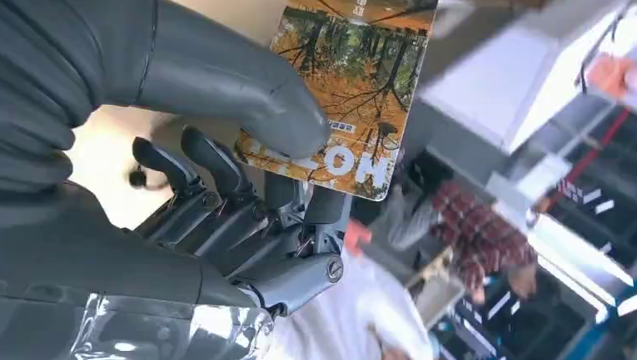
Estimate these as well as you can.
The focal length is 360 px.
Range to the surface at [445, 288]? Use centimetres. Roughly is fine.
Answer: About 268 centimetres from the camera.
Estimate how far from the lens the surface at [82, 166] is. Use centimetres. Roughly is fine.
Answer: It's 41 centimetres away.
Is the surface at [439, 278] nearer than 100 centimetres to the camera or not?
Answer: No
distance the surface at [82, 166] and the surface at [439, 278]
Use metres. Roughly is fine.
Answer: The distance is about 2.68 metres.
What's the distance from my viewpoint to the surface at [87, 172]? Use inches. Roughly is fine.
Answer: Close to 16 inches.
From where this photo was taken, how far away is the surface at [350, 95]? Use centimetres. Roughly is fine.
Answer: 13 centimetres.
